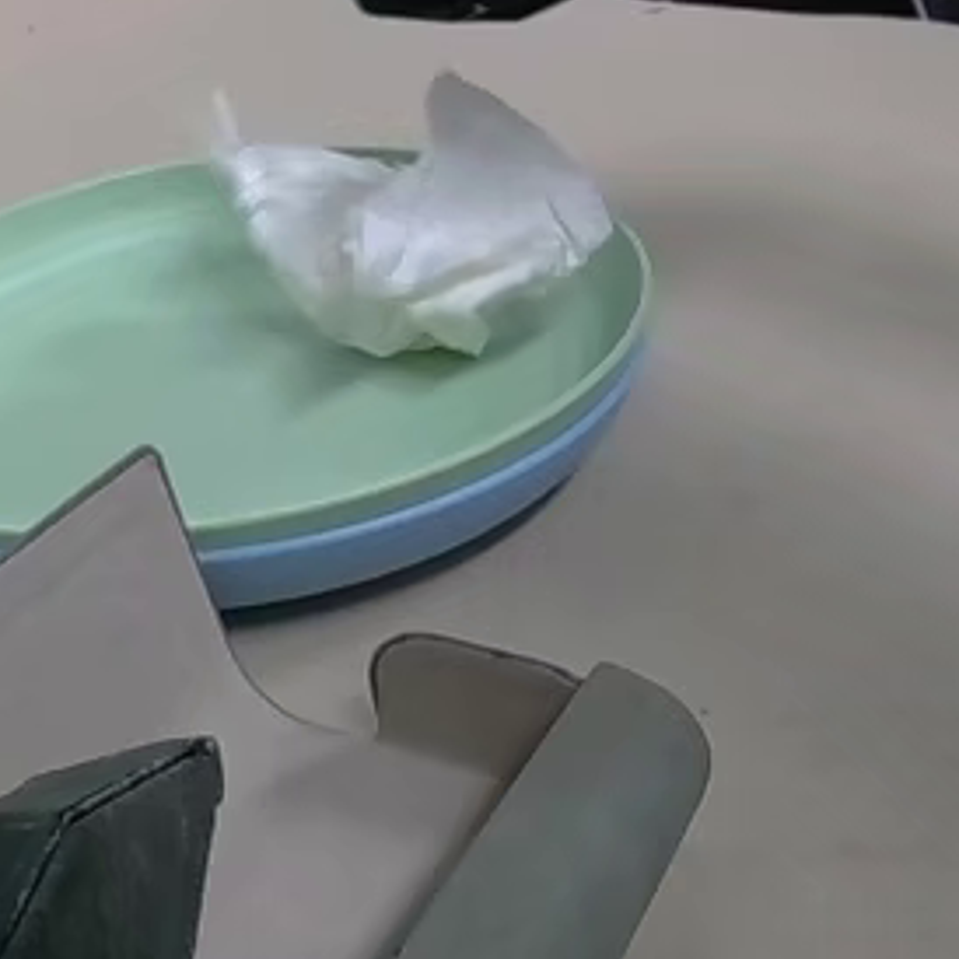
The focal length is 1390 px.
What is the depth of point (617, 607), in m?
0.26
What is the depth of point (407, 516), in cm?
24.7
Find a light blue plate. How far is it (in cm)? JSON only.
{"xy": [253, 575], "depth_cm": 24.0}
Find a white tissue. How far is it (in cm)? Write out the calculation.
Location: (400, 253)
Opposite edges: (284, 282), (495, 98)
Span in pixels = √((495 − 284)² + (282 − 98)²) = 280 px
Physical span ≈ 6.7 cm
Depth = focal length × physical span ÷ span in pixels = 1390 × 6.7 ÷ 280 = 33.3 cm
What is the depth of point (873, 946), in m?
0.20
